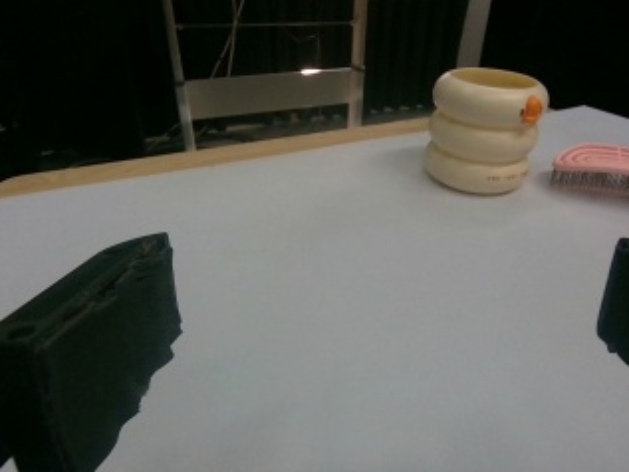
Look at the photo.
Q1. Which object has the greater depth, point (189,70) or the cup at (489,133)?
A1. point (189,70)

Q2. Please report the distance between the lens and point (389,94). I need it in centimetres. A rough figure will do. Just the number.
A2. 250

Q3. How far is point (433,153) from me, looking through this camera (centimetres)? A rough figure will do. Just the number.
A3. 41

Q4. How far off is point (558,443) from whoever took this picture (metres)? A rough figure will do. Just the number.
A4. 0.19

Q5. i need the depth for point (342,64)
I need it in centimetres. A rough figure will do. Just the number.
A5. 216

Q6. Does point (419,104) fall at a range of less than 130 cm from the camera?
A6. no

